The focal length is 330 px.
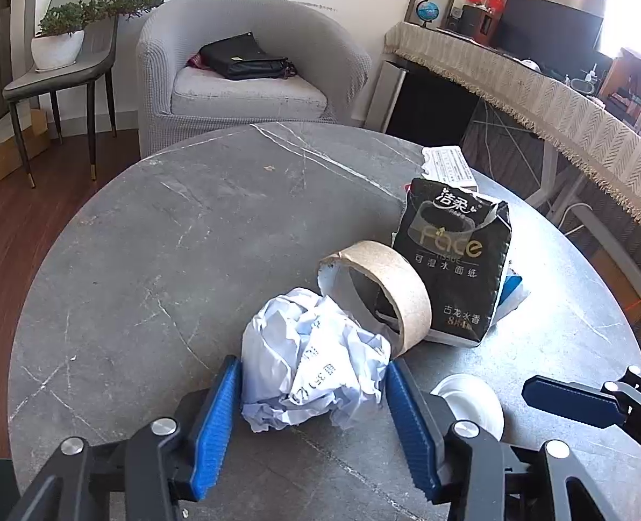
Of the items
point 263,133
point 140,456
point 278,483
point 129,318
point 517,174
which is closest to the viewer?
point 140,456

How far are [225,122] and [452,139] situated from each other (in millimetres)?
1194

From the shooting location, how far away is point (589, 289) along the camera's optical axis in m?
0.25

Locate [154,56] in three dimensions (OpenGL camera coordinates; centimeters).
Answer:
(-43.0, 54.6, -66.6)

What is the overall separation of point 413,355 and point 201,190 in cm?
16.9

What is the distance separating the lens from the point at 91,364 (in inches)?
4.37

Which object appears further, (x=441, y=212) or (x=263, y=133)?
(x=263, y=133)

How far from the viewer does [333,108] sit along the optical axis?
0.99 metres

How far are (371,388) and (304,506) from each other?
0.169 feet

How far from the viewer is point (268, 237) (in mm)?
192

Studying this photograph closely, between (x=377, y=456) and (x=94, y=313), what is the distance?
0.464 ft

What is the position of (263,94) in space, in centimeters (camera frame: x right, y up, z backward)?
(-16.7, 49.8, -89.0)

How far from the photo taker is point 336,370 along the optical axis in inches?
3.98

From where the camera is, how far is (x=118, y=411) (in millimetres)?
101

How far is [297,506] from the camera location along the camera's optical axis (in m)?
0.09

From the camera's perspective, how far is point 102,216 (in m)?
0.17

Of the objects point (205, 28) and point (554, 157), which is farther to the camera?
point (205, 28)
